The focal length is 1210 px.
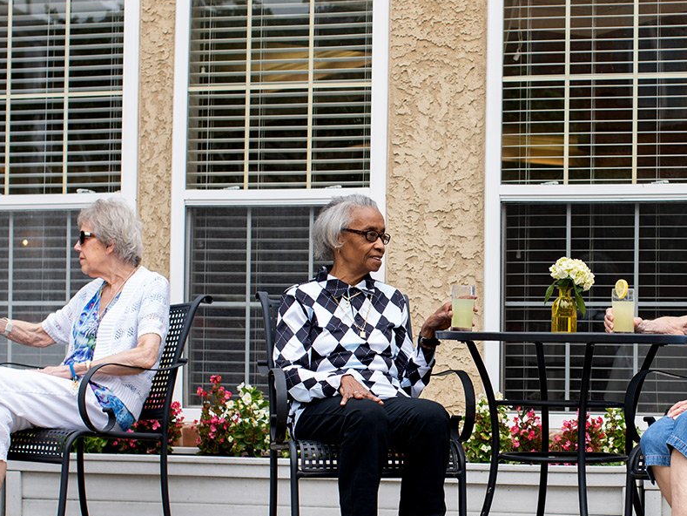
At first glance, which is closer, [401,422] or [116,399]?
[401,422]

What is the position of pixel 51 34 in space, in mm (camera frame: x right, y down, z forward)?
(-1357, -1042, 5861)

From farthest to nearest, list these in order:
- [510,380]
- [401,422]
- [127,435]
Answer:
[510,380] > [127,435] > [401,422]

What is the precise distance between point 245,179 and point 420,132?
837 mm

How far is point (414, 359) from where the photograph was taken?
3.85m

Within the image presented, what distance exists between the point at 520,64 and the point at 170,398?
2147mm

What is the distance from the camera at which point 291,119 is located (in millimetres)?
5546

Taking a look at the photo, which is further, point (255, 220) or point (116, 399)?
point (255, 220)

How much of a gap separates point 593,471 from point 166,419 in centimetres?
154

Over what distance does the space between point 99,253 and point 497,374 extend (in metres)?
1.79

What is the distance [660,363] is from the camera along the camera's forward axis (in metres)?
5.05

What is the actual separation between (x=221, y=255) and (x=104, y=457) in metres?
1.20

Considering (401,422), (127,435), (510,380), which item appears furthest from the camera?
(510,380)

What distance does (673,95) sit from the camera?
5129mm

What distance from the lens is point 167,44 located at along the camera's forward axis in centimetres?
567

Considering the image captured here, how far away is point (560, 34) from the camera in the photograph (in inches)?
207

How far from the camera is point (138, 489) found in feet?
15.4

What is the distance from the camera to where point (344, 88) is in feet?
18.0

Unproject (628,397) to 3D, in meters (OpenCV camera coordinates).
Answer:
(0.91, 0.44, 3.80)

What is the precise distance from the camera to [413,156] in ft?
17.5

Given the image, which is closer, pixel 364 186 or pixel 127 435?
pixel 127 435

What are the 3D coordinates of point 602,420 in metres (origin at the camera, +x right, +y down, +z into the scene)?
(1.03, 0.65, 4.76)

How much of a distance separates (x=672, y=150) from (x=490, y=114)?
80cm
